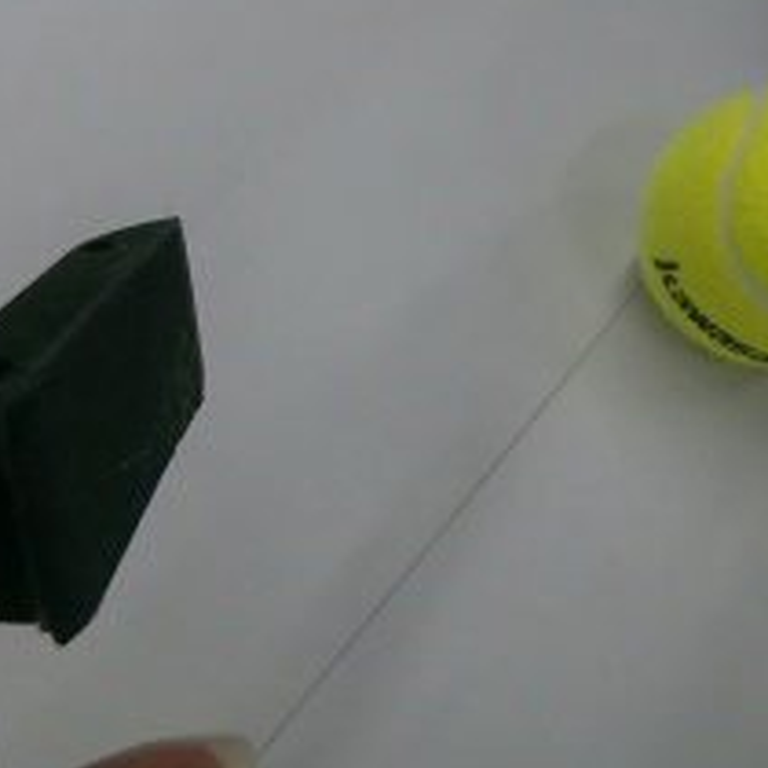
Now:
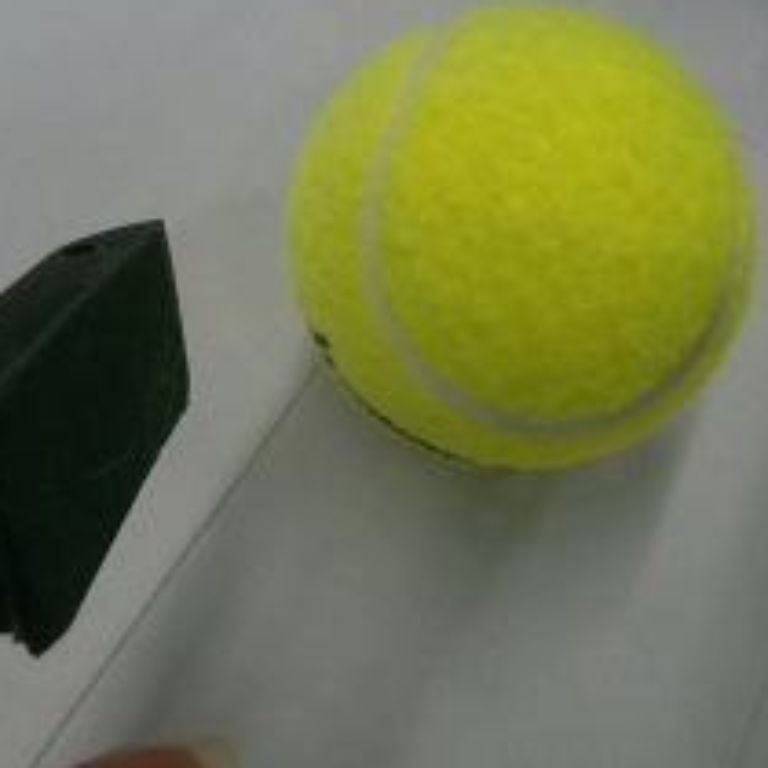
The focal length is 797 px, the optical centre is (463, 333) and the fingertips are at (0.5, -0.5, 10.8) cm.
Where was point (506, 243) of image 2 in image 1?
out of view
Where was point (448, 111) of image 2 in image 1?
out of view
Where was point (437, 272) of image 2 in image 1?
out of view
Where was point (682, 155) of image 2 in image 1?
out of view
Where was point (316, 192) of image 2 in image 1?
[684, 175]
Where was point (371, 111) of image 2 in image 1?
[723, 132]
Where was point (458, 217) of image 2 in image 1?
out of view
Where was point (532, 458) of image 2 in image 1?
out of view
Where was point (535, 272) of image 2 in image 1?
out of view
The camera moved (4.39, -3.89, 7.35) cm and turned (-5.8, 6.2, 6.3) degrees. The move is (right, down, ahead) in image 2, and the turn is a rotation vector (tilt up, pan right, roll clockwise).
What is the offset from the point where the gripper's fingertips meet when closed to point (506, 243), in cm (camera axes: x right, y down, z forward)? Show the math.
Match in image 1: out of view, so can't triangulate
Depth by eye ≈ 8.9 cm
Right of the camera = (x - centre x) * depth / focal length = (506 - 463) * 8.9 / 797 = 0.5 cm
Down from the camera = (y - centre y) * depth / focal length = (243 - 333) * 8.9 / 797 = -1.0 cm
From the fingertips = (right, down, depth) - fingertips = (0.5, -1.0, 8.9) - (0.5, -0.5, 10.8) = (0.0, -0.5, -1.9) cm
Between the fingers? maybe
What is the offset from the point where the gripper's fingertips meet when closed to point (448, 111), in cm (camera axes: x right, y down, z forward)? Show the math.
Match in image 1: out of view, so can't triangulate
Depth by eye ≈ 9.2 cm
Right of the camera = (x - centre x) * depth / focal length = (448 - 463) * 9.2 / 797 = -0.2 cm
Down from the camera = (y - centre y) * depth / focal length = (111 - 333) * 9.2 / 797 = -2.6 cm
From the fingertips = (right, down, depth) - fingertips = (-0.2, -2.6, 9.2) - (0.5, -0.5, 10.8) = (-0.7, -2.1, -1.6) cm
Between the fingers? no
